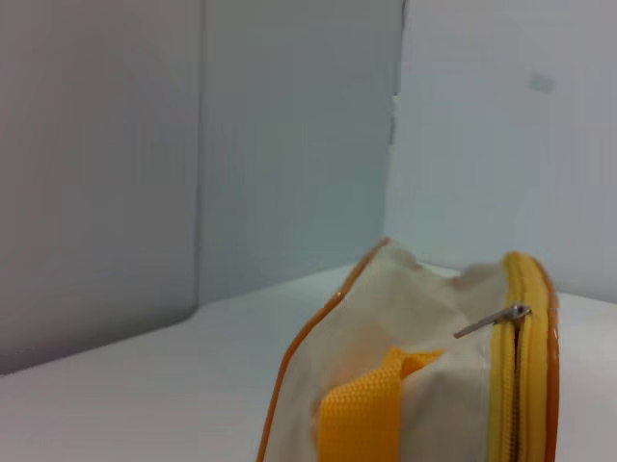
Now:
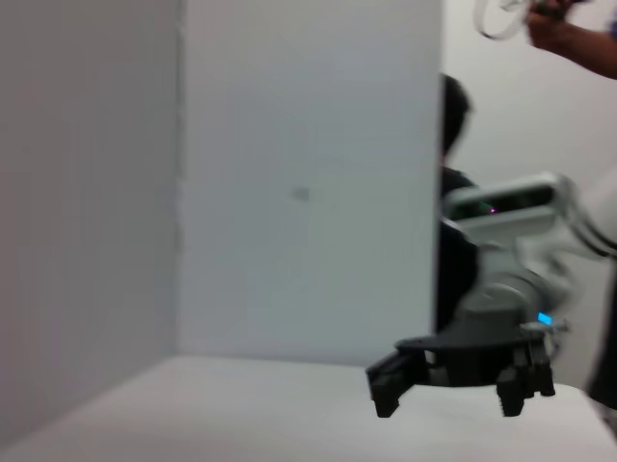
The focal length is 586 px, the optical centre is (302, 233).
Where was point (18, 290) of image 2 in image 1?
[236, 146]
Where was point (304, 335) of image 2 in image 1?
[522, 251]
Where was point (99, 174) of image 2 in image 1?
[323, 42]
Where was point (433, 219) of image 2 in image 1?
out of view
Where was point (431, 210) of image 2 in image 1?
out of view
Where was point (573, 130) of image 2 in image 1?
out of view
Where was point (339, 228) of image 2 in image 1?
[588, 129]
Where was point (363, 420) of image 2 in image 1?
[590, 345]
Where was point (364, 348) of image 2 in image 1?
[597, 276]
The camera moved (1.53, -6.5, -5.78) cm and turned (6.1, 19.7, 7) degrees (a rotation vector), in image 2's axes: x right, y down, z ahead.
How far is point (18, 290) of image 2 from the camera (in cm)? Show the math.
In image 1: (236, 146)
Lens distortion: small
Corrected for the turn = (236, 146) rotated by (-6.1, -19.7, -7) degrees = (9, 226)
Disparity in y = 226 - 290 = -64 px
Pixels from centre = 226 - 233 = -7 px
Depth = (focal length · move down - pixels from centre · move ahead) / disparity = (586 · (-6.5) - (-7) · (-5.78)) / (-64) = (-3809 - 40.46) / (-64) = -3849.46 / (-64) = 60.1 cm
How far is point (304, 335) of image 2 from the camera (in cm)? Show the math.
In image 1: (522, 251)
Lens distortion: small
Corrected for the turn = (522, 251) rotated by (-6.1, -19.7, -7) degrees = (316, 298)
Disparity in y = 298 - 335 = -37 px
Pixels from centre = 298 - 233 = 65 px
Depth = (focal length · move down - pixels from centre · move ahead) / disparity = (586 · (-6.5) - 65 · (-5.78)) / (-37) = (-3809 - (-375.7)) / (-37) = -3433.3 / (-37) = 92.8 cm
